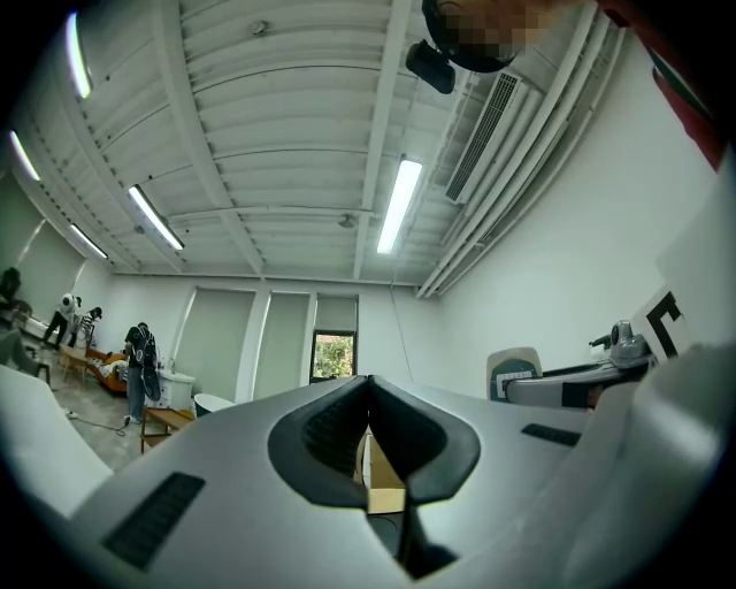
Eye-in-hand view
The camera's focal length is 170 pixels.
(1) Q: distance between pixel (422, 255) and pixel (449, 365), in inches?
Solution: Estimated: 85.0 inches.
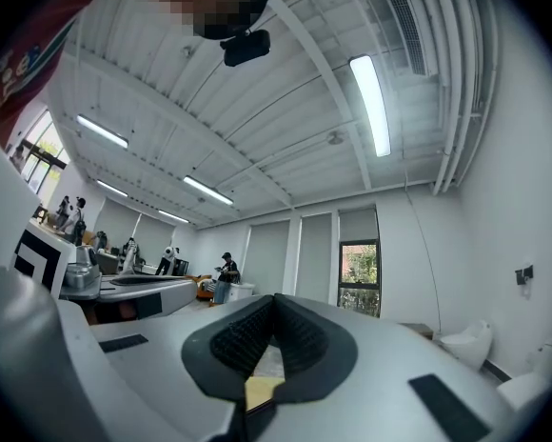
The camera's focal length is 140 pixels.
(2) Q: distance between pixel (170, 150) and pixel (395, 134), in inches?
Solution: Estimated: 156.9 inches.
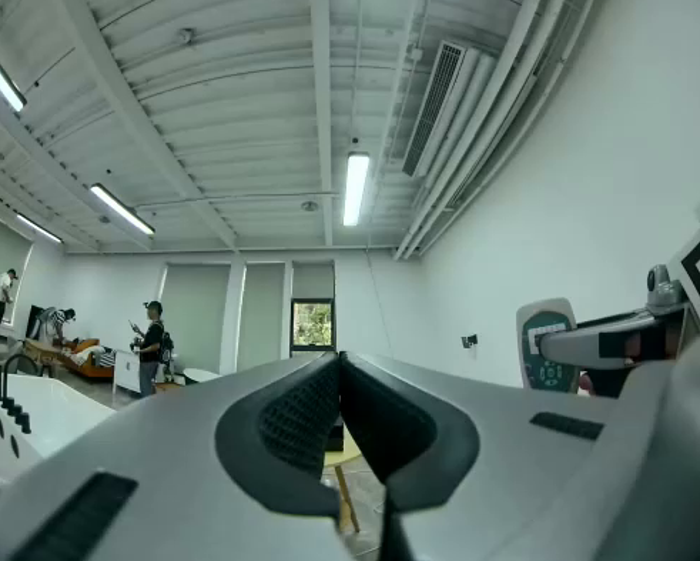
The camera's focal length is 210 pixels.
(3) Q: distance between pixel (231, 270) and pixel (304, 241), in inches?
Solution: Estimated: 62.4 inches.
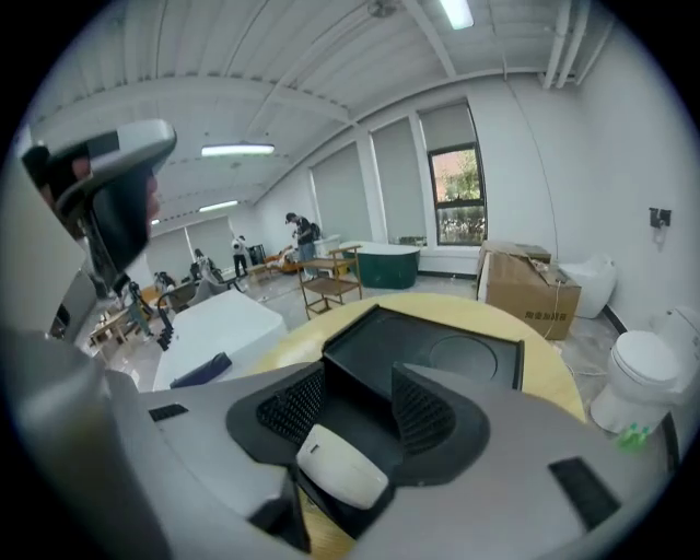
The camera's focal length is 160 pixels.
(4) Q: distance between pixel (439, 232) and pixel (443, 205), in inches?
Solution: Estimated: 18.7 inches.
